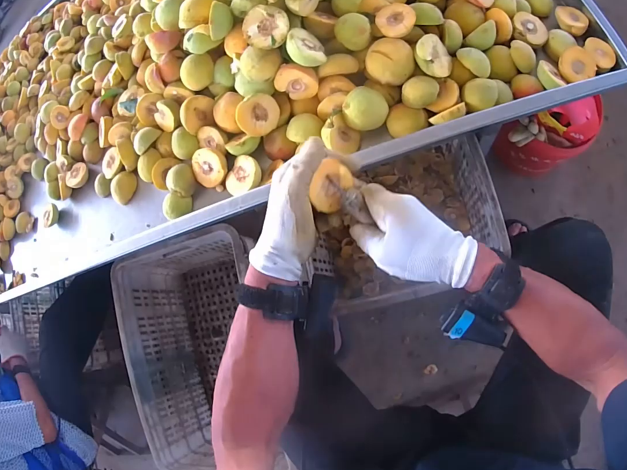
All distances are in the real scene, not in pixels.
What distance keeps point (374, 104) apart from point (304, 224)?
208mm

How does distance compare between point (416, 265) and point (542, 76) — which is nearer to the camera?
point (416, 265)

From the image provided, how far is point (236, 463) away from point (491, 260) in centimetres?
31.1

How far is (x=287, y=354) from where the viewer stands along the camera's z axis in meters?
0.360

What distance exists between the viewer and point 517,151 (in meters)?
0.657

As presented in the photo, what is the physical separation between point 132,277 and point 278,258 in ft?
1.933

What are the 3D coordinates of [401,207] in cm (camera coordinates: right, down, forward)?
(8.2, -2.5, 32.6)

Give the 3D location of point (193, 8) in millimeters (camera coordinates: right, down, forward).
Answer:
(-185, -339, 436)

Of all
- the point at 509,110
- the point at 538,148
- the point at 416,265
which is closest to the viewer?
the point at 416,265

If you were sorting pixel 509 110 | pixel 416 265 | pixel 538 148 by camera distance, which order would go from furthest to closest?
pixel 538 148, pixel 509 110, pixel 416 265

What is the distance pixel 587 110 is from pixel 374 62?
43.0cm

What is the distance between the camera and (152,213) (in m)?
0.577

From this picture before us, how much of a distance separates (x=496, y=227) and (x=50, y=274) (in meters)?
0.895

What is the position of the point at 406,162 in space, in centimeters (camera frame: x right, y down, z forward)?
(21.2, -16.5, 78.2)

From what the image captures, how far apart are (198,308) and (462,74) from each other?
33.55 inches

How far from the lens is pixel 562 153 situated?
57.7 cm

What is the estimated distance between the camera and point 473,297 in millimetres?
309

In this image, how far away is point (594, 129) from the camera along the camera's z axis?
1.544ft

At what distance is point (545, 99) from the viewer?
35.8 centimetres

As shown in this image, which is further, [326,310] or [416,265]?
[326,310]

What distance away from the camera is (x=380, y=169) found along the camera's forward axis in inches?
32.62

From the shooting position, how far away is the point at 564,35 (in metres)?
0.376
